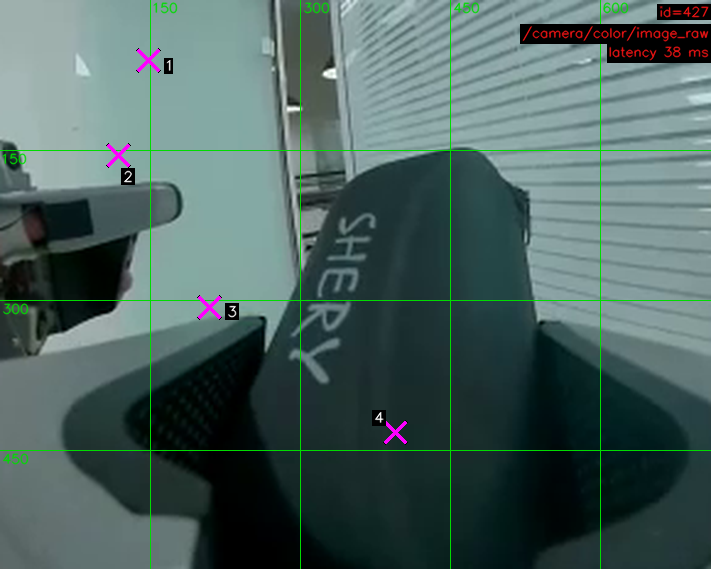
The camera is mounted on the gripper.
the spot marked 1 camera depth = 4.4 feet.
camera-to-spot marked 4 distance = 0.2 feet.
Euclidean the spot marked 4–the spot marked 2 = 6.0 feet.
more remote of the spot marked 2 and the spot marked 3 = The spot marked 3.
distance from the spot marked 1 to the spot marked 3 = 3.9 feet.
